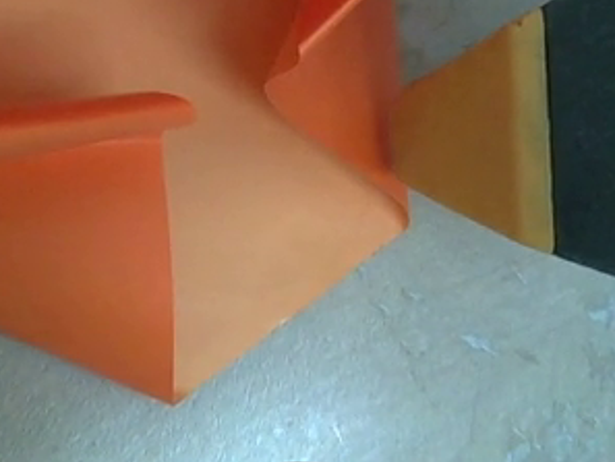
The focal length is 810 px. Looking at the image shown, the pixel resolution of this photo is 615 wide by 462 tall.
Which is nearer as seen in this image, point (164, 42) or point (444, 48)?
point (164, 42)

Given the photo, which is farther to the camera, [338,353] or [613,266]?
[338,353]

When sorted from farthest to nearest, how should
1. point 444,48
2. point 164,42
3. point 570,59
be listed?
point 444,48 > point 164,42 > point 570,59

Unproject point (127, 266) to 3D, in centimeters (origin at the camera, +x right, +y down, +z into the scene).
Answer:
(-2.9, 0.6, 13.1)

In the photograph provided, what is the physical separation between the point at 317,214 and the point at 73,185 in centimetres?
5.0

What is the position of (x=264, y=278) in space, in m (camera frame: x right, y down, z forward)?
(-0.008, 0.009, 0.149)

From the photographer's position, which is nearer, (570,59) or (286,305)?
(570,59)

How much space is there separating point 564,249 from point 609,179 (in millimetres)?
12

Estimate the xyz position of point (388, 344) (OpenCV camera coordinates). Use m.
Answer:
(0.016, 0.023, 0.165)

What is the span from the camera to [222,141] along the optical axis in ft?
0.475

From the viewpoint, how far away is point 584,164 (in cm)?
11.6

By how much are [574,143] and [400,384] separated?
0.225 feet

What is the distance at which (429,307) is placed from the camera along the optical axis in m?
0.171

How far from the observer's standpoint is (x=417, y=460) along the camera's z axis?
167 millimetres

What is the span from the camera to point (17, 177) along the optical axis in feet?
0.392

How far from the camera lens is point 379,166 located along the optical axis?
0.162 metres

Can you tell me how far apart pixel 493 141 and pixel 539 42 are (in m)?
0.016

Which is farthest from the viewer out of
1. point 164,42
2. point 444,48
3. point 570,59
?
point 444,48

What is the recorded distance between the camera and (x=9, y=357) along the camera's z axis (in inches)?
4.91

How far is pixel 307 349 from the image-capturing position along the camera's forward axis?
0.154 meters

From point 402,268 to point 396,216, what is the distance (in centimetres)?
1.1

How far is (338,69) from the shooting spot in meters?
0.154

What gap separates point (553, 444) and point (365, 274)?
2.57 inches
